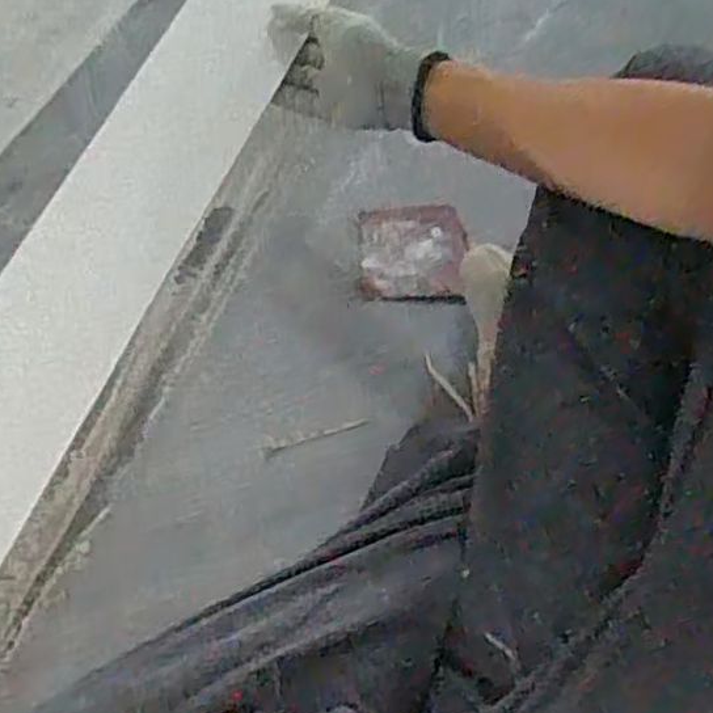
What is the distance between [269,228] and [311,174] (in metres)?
0.073

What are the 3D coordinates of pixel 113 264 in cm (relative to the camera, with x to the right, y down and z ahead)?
(-18.3, -7.0, 65.5)

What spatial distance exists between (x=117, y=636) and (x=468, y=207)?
19.82 inches

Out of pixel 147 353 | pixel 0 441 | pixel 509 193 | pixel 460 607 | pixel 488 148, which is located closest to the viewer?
pixel 460 607

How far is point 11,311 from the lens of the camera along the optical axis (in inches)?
24.20

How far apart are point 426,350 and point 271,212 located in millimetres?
221

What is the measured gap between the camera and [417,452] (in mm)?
651

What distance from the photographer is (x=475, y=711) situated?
1.483 ft

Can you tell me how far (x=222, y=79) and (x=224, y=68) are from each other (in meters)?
0.011

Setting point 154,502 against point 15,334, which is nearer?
point 15,334

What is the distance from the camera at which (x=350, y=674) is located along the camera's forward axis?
466 mm

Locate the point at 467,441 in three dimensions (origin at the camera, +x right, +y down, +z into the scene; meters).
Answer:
(0.081, 0.061, 0.633)

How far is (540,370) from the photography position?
2.025ft

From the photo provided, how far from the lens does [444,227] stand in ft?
2.795

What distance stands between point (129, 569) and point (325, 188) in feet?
1.379

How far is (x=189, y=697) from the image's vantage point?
44.1 cm

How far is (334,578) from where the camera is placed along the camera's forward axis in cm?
53.1

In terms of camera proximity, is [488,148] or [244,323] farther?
[244,323]

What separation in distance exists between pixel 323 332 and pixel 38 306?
0.266 metres

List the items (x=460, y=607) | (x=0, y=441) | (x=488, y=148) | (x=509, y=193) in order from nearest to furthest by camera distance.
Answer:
1. (x=460, y=607)
2. (x=0, y=441)
3. (x=488, y=148)
4. (x=509, y=193)

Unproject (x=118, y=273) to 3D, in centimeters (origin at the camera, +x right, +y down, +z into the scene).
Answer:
(-17.9, -6.3, 65.5)

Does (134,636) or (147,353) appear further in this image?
(147,353)

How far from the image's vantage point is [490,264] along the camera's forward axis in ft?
2.430
